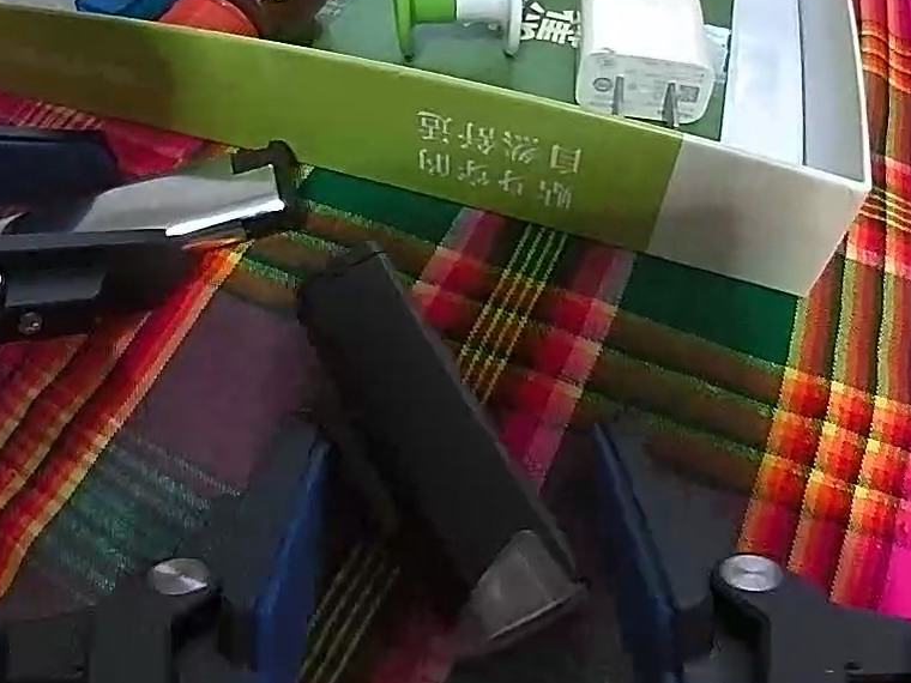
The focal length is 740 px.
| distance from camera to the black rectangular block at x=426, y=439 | 106 mm |
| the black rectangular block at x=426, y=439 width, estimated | 18 mm |
